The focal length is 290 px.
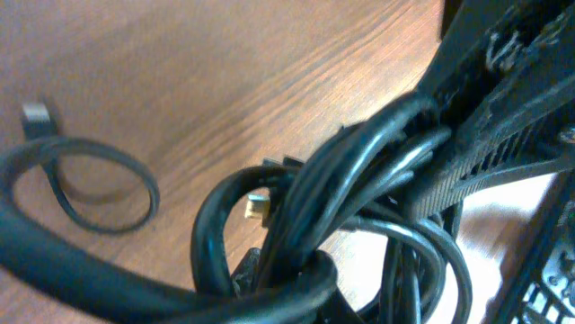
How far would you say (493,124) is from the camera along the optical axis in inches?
3.21

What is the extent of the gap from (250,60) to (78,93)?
6.35 inches

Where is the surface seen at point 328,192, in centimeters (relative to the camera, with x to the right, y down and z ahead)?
(1.1, 0.8, 7.9)

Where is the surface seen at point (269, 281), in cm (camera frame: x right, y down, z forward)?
(-0.5, 3.2, 7.9)

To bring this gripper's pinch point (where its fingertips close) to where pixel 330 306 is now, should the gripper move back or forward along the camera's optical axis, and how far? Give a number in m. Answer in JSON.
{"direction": "back", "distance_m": 0.034}

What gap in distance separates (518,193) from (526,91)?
0.385 m

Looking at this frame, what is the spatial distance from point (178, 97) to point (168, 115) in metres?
0.021

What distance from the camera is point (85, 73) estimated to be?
260 mm

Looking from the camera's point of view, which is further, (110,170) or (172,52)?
(172,52)

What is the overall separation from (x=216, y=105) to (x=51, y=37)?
0.511 feet

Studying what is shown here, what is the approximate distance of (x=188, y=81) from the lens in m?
0.285

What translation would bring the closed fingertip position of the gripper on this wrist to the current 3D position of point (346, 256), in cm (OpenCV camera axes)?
(5.9, 5.9, 19.5)

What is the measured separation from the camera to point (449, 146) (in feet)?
0.290

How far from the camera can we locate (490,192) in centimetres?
36.2

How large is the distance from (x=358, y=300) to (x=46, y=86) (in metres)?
0.343

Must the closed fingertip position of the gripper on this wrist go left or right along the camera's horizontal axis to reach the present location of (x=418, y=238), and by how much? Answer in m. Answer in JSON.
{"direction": "right", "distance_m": 0.051}

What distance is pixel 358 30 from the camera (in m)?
0.360

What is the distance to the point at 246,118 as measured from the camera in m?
0.293

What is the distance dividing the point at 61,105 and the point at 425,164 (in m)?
0.290

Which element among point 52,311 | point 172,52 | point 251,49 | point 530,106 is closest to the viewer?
point 530,106

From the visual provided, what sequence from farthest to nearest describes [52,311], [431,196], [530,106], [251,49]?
[251,49], [52,311], [431,196], [530,106]

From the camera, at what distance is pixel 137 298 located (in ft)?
0.183

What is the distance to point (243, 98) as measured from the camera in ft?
0.975

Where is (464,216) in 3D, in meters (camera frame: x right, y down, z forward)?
(0.208, 0.064, 0.342)

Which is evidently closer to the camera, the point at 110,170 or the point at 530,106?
the point at 530,106

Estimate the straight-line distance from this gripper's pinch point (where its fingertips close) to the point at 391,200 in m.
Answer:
0.044

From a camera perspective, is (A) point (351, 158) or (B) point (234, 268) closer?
(A) point (351, 158)
